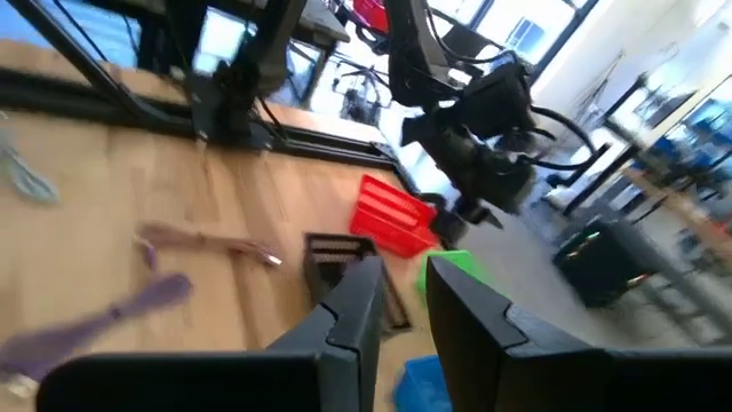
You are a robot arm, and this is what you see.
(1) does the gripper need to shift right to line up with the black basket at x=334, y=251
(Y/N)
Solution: N
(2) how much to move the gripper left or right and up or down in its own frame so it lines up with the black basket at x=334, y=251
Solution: Left by 0.07 m, down by 0.19 m.
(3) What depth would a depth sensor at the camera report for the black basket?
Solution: Roughly 0.53 m.
